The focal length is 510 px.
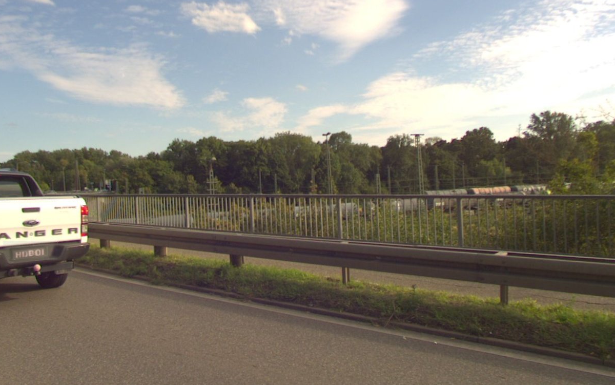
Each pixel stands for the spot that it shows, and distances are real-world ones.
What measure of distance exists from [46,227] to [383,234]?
6.41m

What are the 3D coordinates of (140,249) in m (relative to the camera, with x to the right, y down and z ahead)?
(-3.15, 1.05, 9.37)

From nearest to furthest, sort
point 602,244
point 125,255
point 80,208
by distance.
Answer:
point 80,208 < point 602,244 < point 125,255

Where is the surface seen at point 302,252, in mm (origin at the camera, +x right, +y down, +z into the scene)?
(-92, 786, 6950)

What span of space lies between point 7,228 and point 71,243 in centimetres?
83

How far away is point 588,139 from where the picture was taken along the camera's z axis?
41.9 feet

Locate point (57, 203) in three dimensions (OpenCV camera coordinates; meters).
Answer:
(-3.37, 0.14, 6.61)

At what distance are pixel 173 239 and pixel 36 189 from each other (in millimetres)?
2358

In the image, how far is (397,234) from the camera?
34.8 feet

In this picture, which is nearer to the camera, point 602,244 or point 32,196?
point 32,196

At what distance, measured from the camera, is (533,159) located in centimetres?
1342

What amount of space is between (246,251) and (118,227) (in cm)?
339

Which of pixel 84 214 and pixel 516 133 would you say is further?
pixel 516 133

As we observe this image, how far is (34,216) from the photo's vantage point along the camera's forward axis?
20.7ft

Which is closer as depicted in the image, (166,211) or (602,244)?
(602,244)

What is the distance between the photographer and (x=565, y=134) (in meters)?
12.3

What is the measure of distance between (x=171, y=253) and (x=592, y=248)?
6.99 metres

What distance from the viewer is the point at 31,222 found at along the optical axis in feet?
20.6

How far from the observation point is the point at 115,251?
9804 millimetres

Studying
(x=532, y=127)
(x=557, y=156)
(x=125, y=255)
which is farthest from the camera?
(x=532, y=127)

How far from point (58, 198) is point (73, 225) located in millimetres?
412

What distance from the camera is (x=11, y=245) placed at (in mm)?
6110

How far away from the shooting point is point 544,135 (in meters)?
13.0
